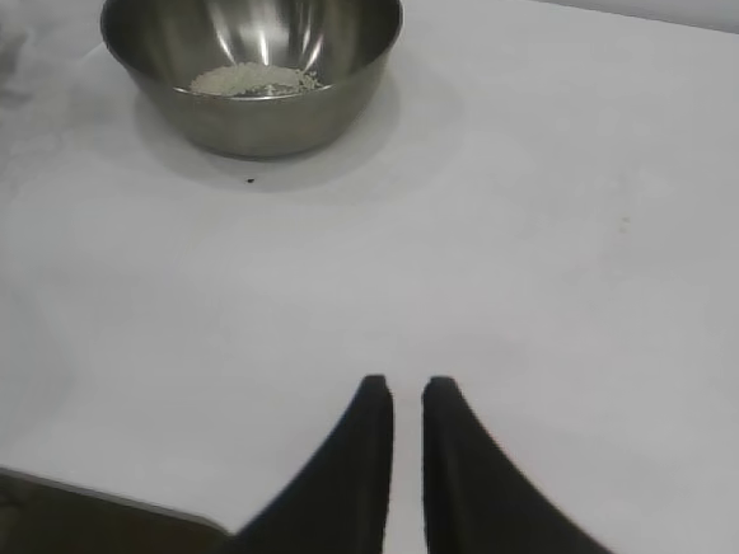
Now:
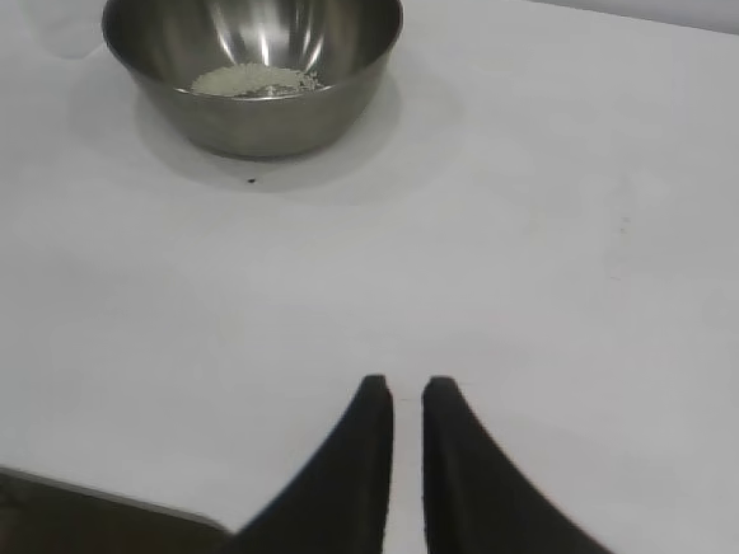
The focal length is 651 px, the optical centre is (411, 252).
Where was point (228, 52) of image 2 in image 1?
[227, 52]
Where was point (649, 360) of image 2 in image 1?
[649, 360]
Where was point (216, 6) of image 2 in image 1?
[216, 6]
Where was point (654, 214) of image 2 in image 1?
[654, 213]
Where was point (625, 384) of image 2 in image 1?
[625, 384]
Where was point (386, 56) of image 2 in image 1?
[385, 55]
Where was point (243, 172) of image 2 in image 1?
[242, 171]
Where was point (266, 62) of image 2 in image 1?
[265, 62]
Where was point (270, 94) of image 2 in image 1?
[269, 94]
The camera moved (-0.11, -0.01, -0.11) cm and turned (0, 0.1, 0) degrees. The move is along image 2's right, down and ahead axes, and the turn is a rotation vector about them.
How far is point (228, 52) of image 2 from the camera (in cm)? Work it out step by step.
Same point in image 1: (227, 52)
Lens distortion: small
With the camera's turn undone = (227, 52) rotated by (0, -0.1, 0) degrees = (226, 52)
Parallax in x = 226 − 228 = -2 px, too small to triangulate
Depth ≈ 55.7 cm
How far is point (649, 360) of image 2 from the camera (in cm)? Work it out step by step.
Same point in image 1: (649, 360)
Lens distortion: small
With the camera's turn undone = (649, 360) rotated by (0, -0.1, 0) degrees = (648, 360)
Parallax in x = 648 − 649 = -1 px, too small to triangulate
Depth ≈ 39.4 cm
